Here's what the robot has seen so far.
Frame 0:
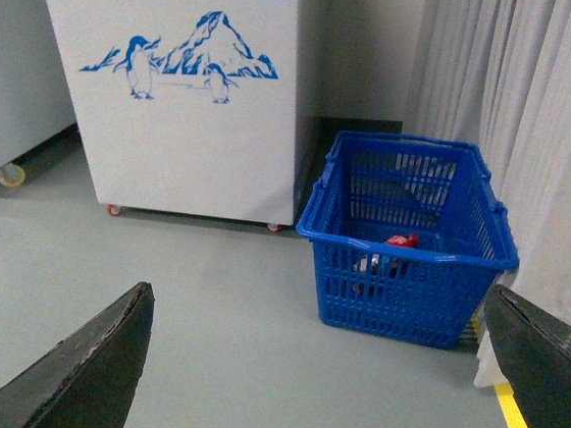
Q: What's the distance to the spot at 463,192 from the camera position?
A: Roughly 921 mm from the viewpoint.
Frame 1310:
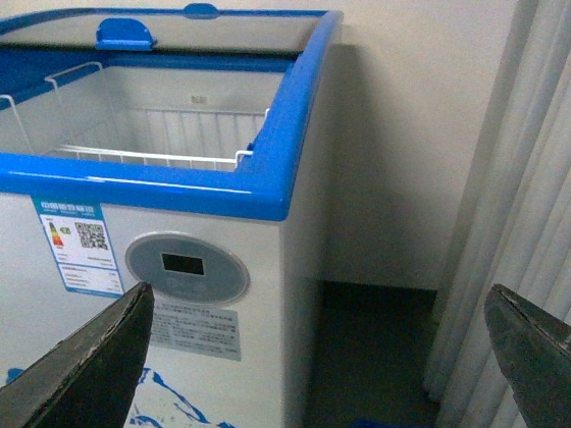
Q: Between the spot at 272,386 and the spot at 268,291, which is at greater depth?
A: The spot at 272,386, by depth.
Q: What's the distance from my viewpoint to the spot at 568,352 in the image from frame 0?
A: Roughly 75 mm.
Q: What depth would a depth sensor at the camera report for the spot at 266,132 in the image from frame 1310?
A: That's 372 mm.
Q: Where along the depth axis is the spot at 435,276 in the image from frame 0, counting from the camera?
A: The spot at 435,276 in the image from frame 0 sits about 671 mm away.
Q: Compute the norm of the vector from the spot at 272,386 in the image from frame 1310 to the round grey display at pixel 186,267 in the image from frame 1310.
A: Close to 171 mm.
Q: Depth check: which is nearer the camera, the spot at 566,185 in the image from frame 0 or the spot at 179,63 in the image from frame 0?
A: The spot at 566,185 in the image from frame 0 is the nearer one.
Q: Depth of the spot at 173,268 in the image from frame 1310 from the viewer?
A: Estimated at 360 mm.
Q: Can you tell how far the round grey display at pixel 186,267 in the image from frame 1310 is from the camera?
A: Roughly 357 mm from the viewpoint.
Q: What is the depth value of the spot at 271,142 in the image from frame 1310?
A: It's about 358 mm away.
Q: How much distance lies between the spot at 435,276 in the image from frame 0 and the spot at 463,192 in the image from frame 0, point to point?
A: Close to 332 mm.
